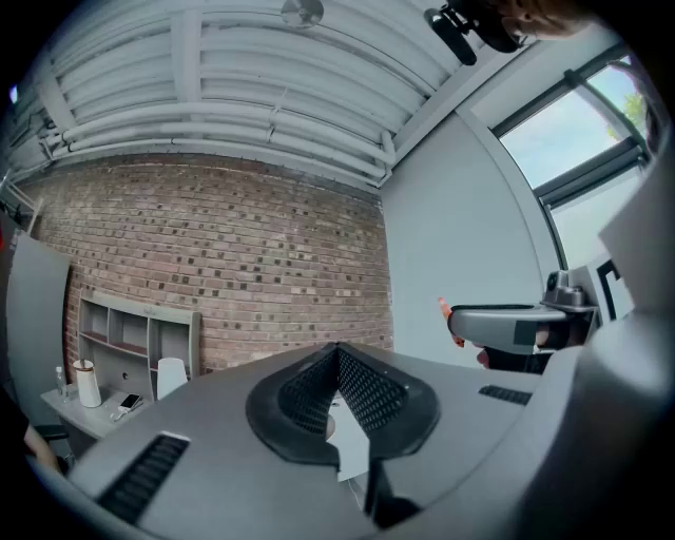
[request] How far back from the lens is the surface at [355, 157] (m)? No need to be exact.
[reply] 1.11m from the camera.
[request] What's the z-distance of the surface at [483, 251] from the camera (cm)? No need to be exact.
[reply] Its depth is about 72cm.
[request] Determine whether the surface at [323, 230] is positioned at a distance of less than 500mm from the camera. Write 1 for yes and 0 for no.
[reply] 0
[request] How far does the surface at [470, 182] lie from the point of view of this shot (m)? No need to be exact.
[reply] I'd estimate 0.78m.
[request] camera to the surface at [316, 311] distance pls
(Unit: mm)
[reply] I'd estimate 1018mm.
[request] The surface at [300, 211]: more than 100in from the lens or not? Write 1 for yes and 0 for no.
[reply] 0
